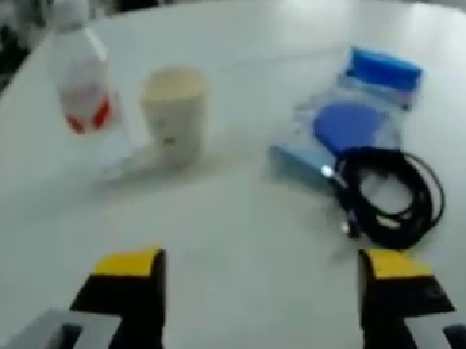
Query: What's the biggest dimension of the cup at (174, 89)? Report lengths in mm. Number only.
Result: 99
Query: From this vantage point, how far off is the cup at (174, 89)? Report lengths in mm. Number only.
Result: 248
